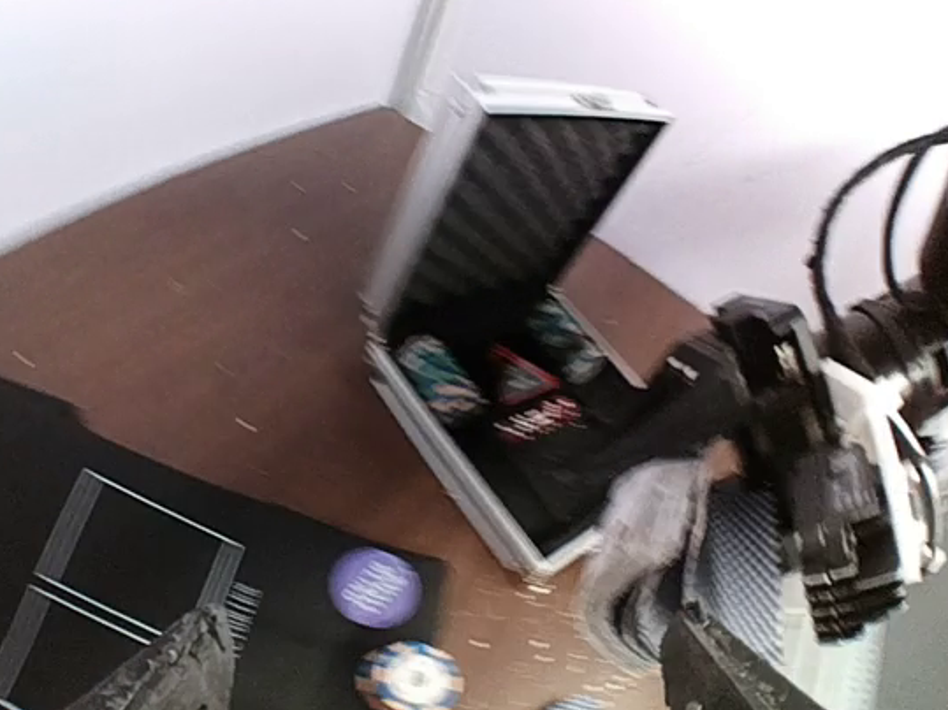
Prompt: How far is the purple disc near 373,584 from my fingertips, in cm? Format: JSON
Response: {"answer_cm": 25.4}

